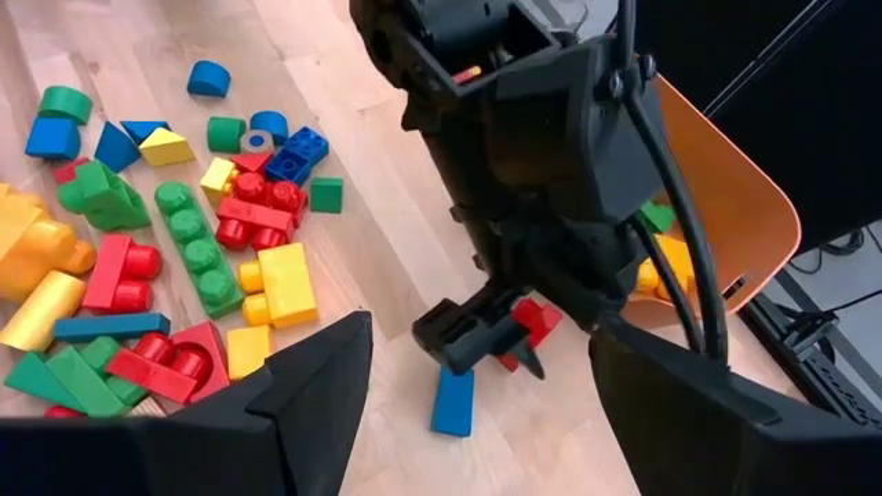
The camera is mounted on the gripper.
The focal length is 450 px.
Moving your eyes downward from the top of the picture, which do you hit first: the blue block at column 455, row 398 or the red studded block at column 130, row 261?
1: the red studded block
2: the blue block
1
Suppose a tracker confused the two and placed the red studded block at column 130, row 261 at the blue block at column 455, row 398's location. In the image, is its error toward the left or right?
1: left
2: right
2
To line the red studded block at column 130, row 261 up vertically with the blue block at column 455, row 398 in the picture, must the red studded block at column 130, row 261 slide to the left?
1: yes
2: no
2
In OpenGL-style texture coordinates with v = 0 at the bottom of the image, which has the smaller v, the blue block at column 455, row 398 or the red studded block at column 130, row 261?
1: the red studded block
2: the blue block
2
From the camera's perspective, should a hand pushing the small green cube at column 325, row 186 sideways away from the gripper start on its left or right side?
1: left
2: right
2
